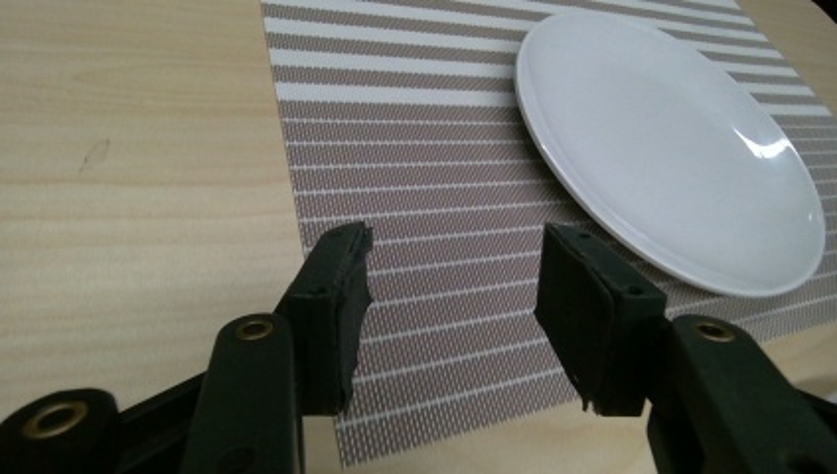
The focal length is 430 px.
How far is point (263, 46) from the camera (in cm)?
20.7
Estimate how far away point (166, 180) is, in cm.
16.1
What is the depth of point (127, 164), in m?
0.159
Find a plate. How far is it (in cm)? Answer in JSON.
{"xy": [670, 149], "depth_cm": 26.7}
